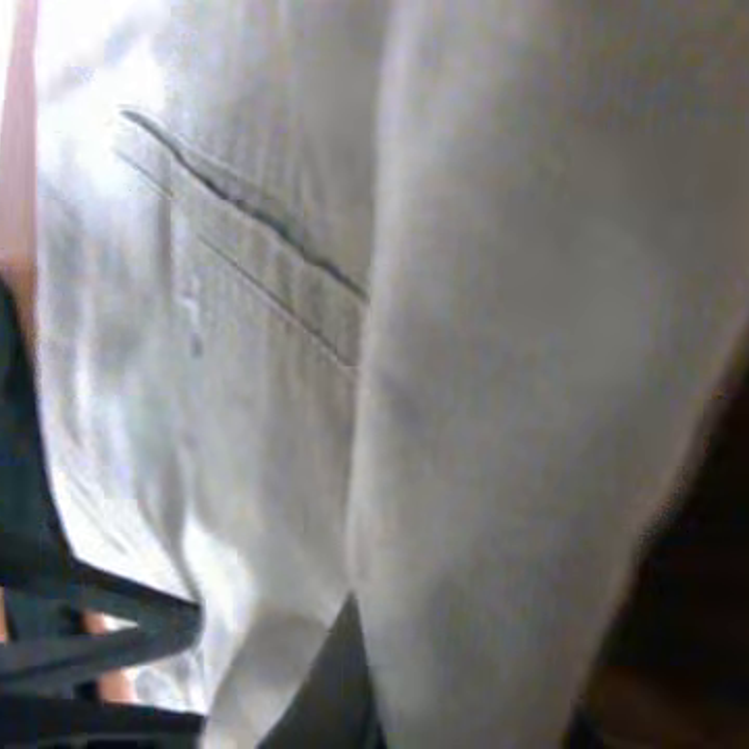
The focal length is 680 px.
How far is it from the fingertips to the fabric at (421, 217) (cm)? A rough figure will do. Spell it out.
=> six centimetres
